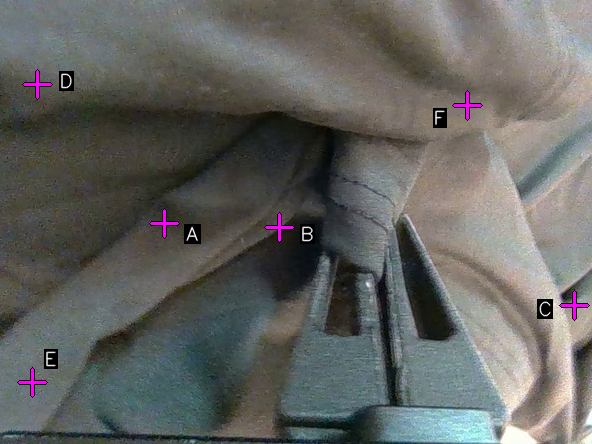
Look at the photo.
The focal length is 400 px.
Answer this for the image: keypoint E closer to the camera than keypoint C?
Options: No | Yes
Yes
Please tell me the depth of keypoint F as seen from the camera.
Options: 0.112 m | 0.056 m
0.112 m
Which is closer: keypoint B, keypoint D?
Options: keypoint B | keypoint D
keypoint D
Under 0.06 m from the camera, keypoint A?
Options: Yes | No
No
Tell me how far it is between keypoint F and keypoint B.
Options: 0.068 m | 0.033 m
0.068 m
